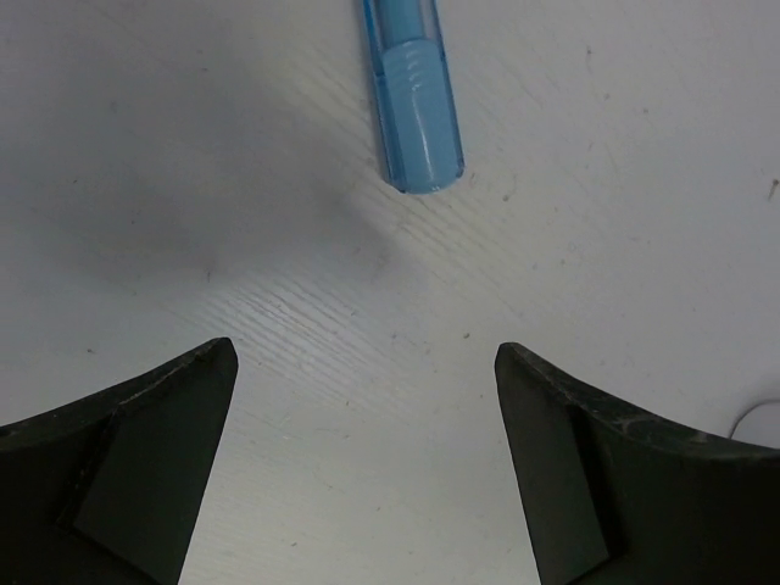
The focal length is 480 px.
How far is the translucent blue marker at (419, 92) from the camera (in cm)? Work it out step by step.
Physical size ≈ 2.7 cm
Edges: (372, 100), (451, 88)
Size in pixels = √((451 - 372)² + (100 - 88)²) = 80 px
Depth = focal length × physical size / size in pixels = 480 × 2.7 / 80 = 16.2 cm
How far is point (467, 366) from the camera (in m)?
0.222
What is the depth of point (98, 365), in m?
0.178
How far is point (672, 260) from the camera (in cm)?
22.7
